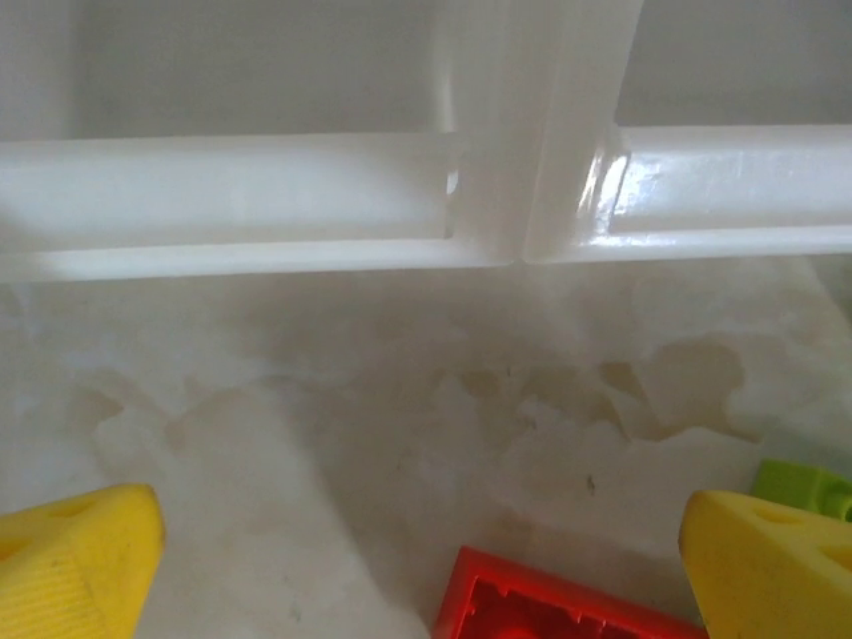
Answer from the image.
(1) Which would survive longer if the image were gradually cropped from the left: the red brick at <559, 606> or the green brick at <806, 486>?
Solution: the green brick
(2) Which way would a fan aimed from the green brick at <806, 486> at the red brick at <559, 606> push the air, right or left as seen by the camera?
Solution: left
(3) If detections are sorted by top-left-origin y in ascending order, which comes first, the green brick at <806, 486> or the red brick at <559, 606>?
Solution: the green brick
